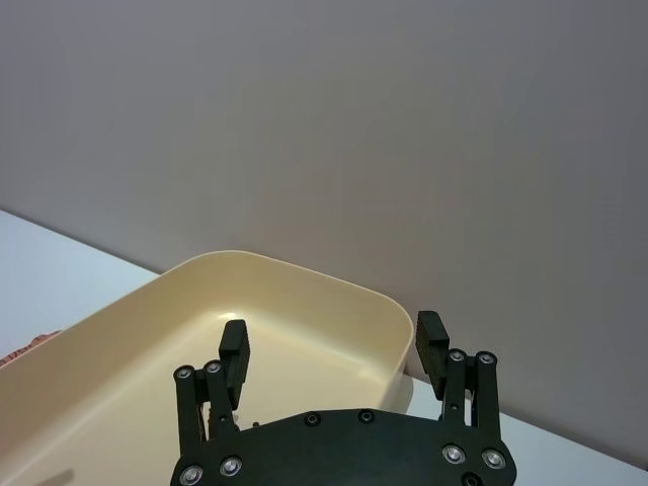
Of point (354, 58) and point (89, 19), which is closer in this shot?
point (354, 58)

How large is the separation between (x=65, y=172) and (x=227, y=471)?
0.558 m

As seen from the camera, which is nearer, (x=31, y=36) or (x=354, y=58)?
(x=354, y=58)

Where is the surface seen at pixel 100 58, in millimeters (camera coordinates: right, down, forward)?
(-227, -190, 405)

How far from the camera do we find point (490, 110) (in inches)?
9.99

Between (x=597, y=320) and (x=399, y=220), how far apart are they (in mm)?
158

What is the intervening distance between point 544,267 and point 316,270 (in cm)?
20.0

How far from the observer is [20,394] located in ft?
0.960

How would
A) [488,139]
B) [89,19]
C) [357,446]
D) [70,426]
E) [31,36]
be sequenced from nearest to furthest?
[357,446] < [488,139] < [70,426] < [89,19] < [31,36]

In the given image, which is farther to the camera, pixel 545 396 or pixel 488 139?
pixel 545 396

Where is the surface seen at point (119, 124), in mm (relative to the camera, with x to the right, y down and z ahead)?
(-224, -132, 437)

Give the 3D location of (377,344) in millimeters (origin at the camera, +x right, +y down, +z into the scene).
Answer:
(51, 95, 375)

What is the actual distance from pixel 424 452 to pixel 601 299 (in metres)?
0.236

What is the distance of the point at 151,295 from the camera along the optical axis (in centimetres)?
37.6

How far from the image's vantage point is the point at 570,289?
0.918 feet

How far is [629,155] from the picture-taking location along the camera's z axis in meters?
0.227

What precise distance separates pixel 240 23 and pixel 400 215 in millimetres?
198

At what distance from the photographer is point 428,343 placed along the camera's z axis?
0.159 meters

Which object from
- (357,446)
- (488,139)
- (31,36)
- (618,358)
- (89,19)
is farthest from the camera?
(31,36)

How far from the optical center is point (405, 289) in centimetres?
35.3

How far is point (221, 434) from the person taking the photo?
122 millimetres

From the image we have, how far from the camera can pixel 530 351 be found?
0.319 m

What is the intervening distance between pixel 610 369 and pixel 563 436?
8.8 cm
